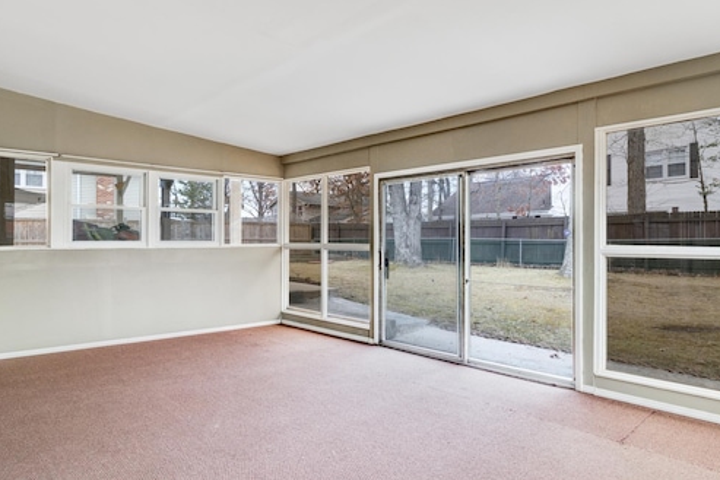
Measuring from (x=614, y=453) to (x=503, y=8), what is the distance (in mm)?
2781

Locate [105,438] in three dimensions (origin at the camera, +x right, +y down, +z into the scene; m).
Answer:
(-1.64, 1.28, 2.84)

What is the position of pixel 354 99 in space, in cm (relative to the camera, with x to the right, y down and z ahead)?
(-6, -137, 433)

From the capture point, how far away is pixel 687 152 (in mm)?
3319

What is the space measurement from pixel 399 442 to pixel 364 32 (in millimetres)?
2765

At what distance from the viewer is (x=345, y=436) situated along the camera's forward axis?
9.38ft

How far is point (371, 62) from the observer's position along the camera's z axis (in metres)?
3.51

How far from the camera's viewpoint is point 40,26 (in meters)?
3.35

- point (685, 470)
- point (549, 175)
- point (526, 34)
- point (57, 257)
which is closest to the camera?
point (685, 470)

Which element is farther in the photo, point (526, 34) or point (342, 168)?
point (342, 168)

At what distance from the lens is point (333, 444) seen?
2752 millimetres

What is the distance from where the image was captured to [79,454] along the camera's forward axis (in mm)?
2616

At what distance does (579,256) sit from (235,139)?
177 inches

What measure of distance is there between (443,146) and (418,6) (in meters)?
2.14

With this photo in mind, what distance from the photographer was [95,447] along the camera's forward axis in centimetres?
271

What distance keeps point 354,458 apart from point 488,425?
3.43ft

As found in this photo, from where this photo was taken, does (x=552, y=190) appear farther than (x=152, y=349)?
No

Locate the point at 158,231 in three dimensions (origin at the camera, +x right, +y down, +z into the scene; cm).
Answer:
(-258, -11, 567)

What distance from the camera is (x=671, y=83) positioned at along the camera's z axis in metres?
3.29

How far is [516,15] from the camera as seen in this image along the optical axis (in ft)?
8.97

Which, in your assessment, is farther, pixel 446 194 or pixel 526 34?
pixel 446 194

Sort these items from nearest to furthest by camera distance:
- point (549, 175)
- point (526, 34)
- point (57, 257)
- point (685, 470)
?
point (685, 470) < point (526, 34) < point (549, 175) < point (57, 257)

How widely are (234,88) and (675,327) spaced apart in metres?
4.35
